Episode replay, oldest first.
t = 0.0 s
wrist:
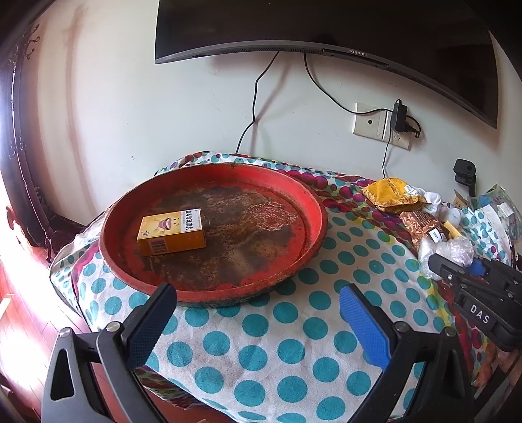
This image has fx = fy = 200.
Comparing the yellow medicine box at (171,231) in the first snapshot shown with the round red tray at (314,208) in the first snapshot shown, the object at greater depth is the round red tray.
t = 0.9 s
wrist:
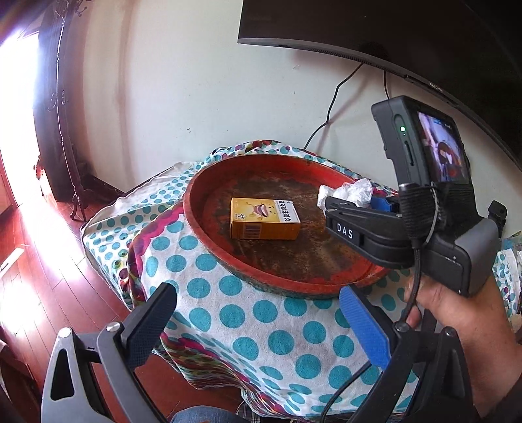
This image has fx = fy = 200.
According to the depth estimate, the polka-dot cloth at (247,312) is 18.1 cm from the camera.
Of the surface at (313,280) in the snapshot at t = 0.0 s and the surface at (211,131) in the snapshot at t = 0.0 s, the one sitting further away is the surface at (211,131) in the snapshot at t = 0.0 s.
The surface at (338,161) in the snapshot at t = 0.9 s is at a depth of 52.2 cm.
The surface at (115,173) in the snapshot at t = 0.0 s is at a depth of 70.9 cm.
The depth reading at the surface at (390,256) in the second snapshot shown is 9.6 cm.
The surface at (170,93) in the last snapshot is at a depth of 60.9 cm.
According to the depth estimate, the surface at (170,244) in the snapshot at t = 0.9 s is 23.3 cm from the camera.
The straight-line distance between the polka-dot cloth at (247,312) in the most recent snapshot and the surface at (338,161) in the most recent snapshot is 49.4 cm.
